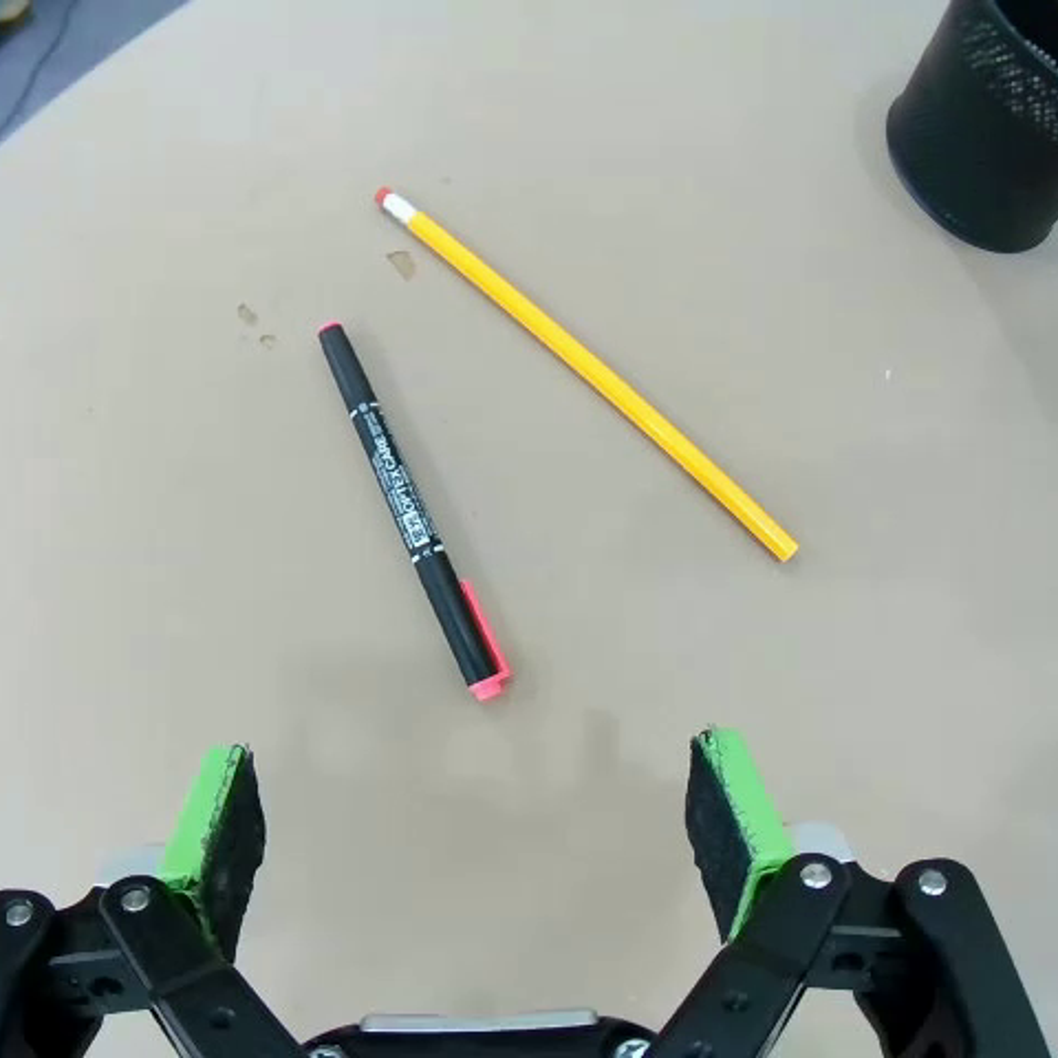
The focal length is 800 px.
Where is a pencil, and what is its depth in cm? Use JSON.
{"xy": [591, 375], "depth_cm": 24.9}
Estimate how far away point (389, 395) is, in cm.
26.4
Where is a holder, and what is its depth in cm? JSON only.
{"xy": [1021, 122], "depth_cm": 16.9}
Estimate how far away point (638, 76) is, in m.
0.265
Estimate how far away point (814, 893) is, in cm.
8.9
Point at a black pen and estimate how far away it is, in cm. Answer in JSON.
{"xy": [408, 508], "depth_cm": 24.9}
